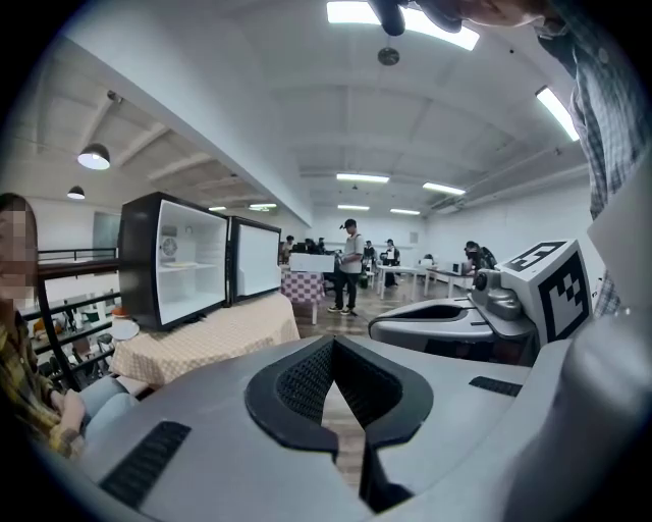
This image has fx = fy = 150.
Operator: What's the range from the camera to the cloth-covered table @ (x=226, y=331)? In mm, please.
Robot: ~490 millimeters
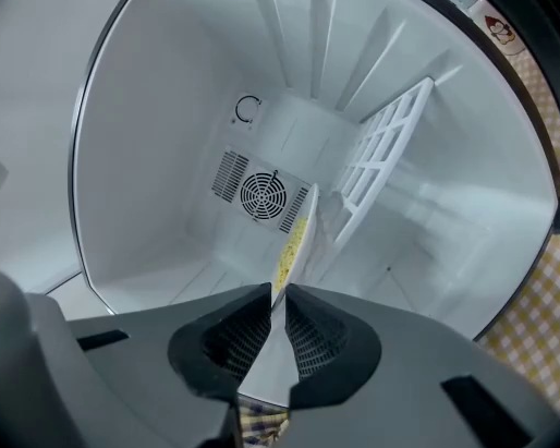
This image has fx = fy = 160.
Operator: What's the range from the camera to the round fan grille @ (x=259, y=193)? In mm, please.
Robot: ~279 millimeters
